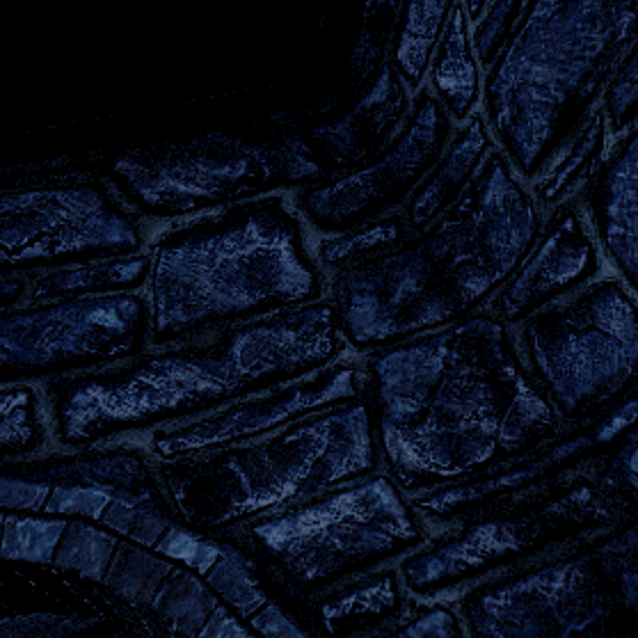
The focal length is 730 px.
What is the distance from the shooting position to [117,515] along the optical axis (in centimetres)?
293

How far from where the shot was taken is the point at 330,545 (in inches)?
123

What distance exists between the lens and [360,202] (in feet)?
12.8

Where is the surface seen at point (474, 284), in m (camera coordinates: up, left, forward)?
(0.17, -0.75, 3.52)

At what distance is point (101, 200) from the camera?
3676 mm

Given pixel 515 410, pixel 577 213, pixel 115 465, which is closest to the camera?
pixel 577 213

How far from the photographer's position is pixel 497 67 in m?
2.97

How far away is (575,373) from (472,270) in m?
0.71

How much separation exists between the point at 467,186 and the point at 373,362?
3.11 feet

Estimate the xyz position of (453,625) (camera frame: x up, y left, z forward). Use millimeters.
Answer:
(-1250, -555, 3063)

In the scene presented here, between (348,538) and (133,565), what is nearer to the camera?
(133,565)

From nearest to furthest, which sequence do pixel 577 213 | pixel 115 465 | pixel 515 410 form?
pixel 577 213, pixel 115 465, pixel 515 410

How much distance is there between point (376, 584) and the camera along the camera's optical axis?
308 cm

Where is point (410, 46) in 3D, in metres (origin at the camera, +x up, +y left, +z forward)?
(1.34, -0.45, 3.54)

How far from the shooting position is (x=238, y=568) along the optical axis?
2.96 meters

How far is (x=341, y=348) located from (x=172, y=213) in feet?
3.63

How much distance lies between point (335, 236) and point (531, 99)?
131 centimetres

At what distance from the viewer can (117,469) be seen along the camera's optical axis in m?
3.11

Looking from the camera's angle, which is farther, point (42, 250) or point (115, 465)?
point (42, 250)

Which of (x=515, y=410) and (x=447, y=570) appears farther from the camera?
(x=515, y=410)

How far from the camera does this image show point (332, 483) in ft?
10.6

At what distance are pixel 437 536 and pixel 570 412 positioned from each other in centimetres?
78

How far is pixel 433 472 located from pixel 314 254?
48.2 inches
